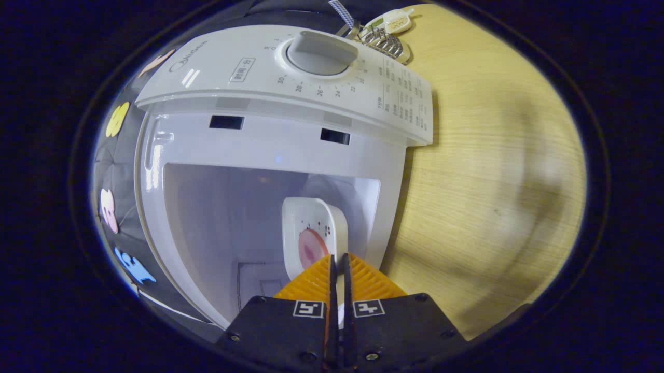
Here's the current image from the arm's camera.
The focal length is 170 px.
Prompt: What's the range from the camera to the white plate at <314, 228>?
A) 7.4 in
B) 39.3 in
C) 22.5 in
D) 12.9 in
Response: A) 7.4 in

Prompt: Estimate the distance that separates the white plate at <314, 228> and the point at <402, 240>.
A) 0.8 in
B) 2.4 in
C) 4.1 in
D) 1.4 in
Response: C) 4.1 in

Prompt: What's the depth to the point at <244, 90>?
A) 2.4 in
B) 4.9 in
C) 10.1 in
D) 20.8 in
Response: A) 2.4 in

